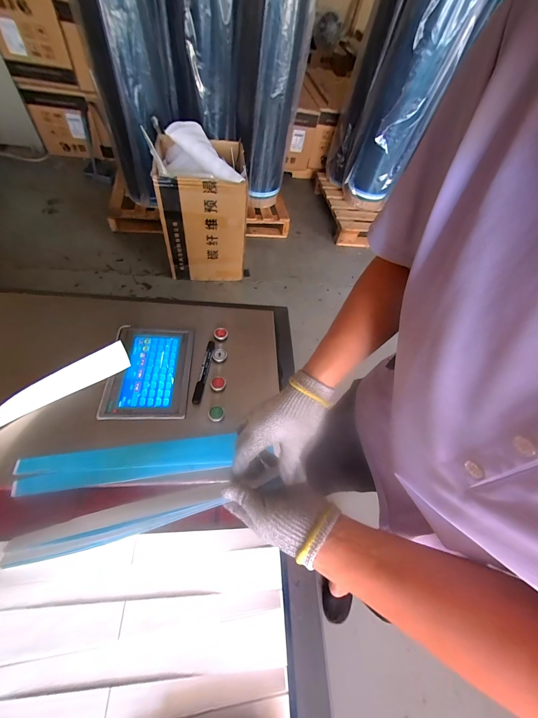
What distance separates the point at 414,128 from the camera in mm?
1858

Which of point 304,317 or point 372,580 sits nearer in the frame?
point 372,580

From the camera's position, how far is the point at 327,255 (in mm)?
2060

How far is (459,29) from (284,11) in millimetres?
1097

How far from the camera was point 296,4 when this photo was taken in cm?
139.0

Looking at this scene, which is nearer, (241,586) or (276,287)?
(241,586)

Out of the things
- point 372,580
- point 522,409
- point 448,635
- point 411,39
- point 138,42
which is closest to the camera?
point 522,409

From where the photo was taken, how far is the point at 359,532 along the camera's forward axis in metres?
0.280

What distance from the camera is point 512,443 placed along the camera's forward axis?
0.162 metres

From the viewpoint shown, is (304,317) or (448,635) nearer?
(448,635)

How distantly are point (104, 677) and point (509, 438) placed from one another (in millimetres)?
491

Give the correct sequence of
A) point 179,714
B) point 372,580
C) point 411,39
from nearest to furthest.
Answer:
point 372,580
point 179,714
point 411,39

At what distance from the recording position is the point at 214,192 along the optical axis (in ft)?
4.287

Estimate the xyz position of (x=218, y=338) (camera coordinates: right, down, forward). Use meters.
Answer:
(-0.108, -0.044, 0.592)

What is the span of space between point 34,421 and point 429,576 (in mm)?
571

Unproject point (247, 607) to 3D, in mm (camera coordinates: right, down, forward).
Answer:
(-29, 328, 363)

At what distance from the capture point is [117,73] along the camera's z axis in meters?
1.445

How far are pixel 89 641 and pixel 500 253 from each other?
22.05 inches

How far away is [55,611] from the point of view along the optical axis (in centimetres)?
34.2

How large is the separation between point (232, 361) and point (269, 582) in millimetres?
372

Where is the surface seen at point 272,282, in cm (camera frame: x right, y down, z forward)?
(2.4, -50.7, 181.4)

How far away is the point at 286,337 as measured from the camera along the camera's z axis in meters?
0.652

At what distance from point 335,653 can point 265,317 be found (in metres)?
1.188
